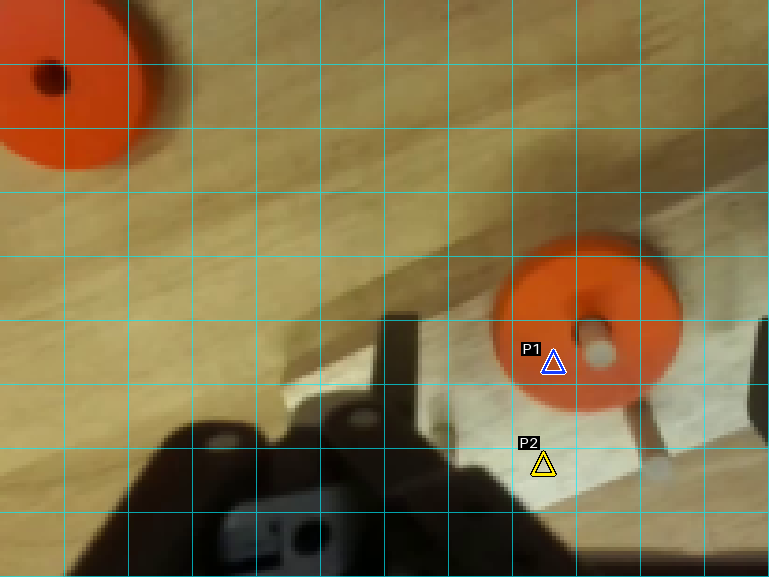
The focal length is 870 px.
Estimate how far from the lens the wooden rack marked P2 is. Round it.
About 19 cm
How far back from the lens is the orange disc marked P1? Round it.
About 18 cm
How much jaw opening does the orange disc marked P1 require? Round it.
About 4 cm
